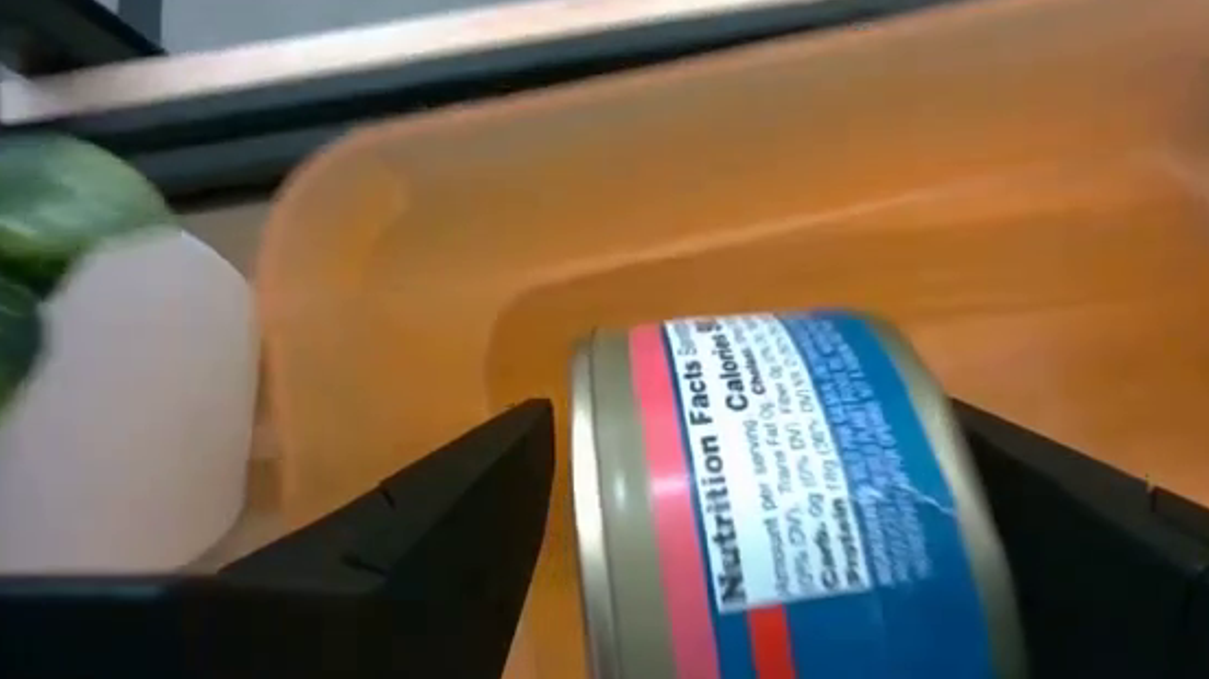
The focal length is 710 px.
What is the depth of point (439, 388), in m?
0.155
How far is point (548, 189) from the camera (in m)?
0.135
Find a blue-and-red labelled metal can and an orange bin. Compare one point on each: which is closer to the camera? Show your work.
Blue-and-red labelled metal can: pixel (791, 555), depth ≈ 7.3 cm
Orange bin: pixel (1034, 171), depth ≈ 16.1 cm
Compare the depths: 7.3 < 16.1
Closer to the camera: blue-and-red labelled metal can
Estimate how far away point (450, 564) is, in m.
0.068
